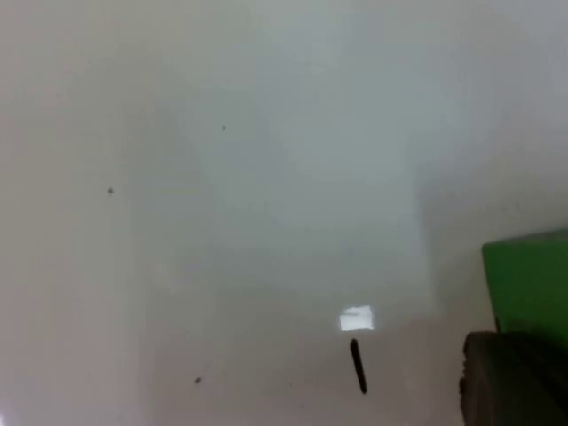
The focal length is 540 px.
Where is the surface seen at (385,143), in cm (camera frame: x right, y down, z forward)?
(2.5, -2.0, 13.6)

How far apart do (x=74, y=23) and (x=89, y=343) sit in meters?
0.072

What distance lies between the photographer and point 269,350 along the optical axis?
12.6 cm

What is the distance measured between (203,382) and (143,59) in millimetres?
75

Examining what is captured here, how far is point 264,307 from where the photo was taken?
127 millimetres

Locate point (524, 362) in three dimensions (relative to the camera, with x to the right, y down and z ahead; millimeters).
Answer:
(44, 26, 101)

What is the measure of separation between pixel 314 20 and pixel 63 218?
2.99 inches

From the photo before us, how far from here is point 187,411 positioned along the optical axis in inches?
4.79

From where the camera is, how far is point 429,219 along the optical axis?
0.444ft

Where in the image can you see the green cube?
[532,282]

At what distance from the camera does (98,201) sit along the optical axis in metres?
0.122

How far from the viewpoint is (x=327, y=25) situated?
136 millimetres

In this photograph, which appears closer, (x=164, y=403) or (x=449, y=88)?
(x=164, y=403)

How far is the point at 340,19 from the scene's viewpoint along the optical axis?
0.137 meters

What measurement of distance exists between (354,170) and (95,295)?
6.7 cm

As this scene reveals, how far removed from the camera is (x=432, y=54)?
14.1 cm
